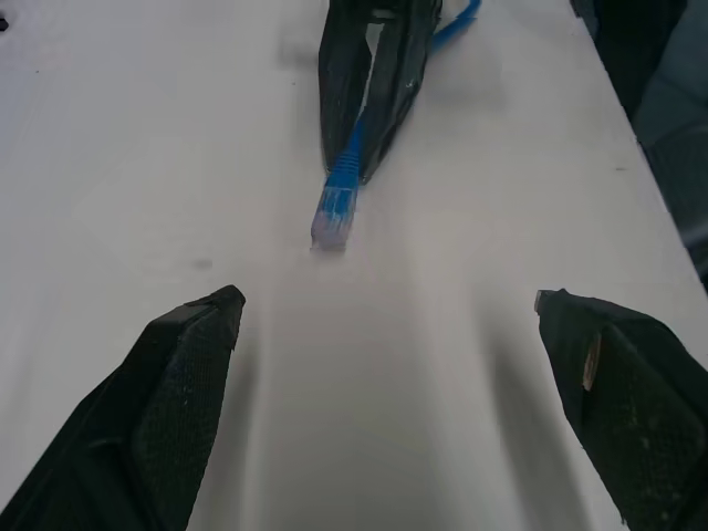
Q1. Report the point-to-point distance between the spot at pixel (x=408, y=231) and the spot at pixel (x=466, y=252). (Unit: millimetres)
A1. roughly 22 millimeters

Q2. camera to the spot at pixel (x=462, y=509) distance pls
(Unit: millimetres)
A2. roughly 113 millimeters

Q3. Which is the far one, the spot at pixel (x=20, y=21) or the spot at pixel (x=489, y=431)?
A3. the spot at pixel (x=20, y=21)

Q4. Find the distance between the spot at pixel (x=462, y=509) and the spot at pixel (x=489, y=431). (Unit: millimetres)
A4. roughly 22 millimeters

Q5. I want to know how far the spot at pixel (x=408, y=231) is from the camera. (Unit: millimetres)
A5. roughly 157 millimeters

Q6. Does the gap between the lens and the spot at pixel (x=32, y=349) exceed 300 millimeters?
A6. nope

